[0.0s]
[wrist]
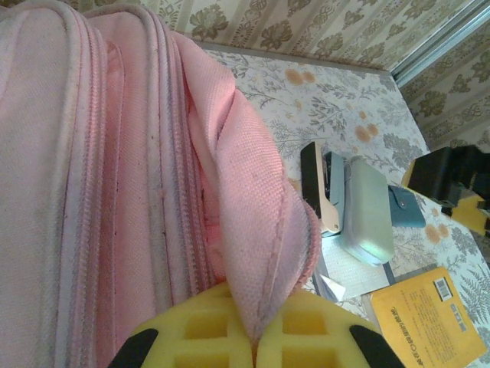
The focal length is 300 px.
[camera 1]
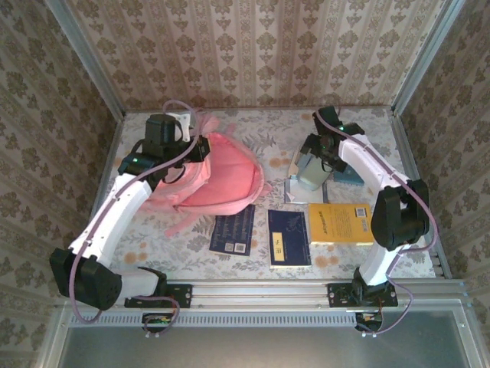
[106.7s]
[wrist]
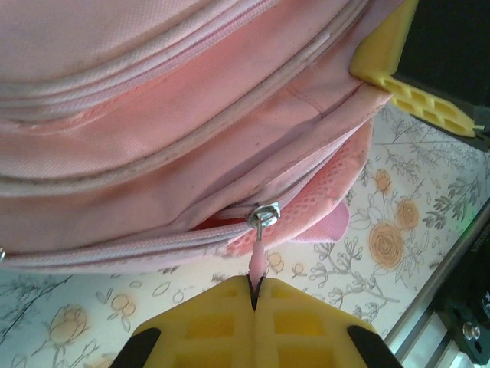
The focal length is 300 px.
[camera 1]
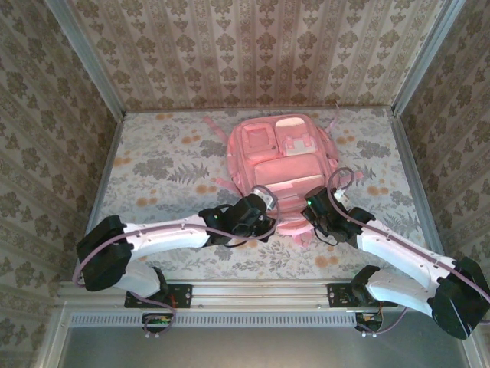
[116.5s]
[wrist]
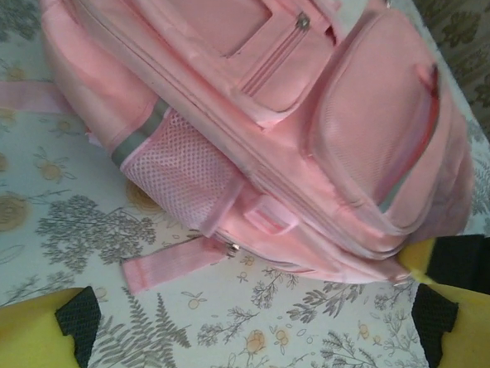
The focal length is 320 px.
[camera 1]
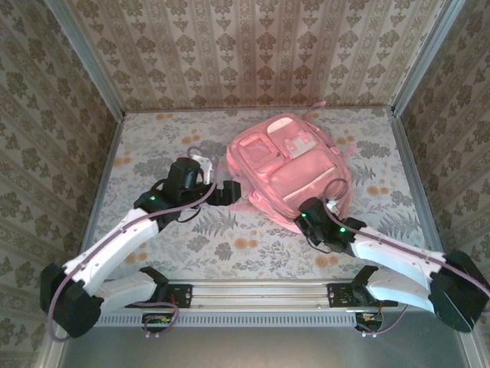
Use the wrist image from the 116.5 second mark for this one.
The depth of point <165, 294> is 26.3 cm.
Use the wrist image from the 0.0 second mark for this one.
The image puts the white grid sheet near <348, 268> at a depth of 44.7 cm.
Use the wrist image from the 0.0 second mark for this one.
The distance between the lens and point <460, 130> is 70.9 cm.
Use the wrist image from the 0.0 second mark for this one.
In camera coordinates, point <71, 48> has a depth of 10.5 cm.
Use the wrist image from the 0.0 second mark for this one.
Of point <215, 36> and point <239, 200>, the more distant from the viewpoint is point <215, 36>.
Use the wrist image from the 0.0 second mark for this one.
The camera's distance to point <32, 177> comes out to 9.3 cm.
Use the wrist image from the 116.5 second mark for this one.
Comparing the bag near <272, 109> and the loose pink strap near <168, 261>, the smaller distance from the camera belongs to the bag.
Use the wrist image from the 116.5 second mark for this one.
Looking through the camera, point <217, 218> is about 20.8 cm away.
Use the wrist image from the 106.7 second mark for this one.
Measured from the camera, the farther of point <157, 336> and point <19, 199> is point <19, 199>.
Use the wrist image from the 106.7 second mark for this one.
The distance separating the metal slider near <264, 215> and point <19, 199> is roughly 8.8 cm.
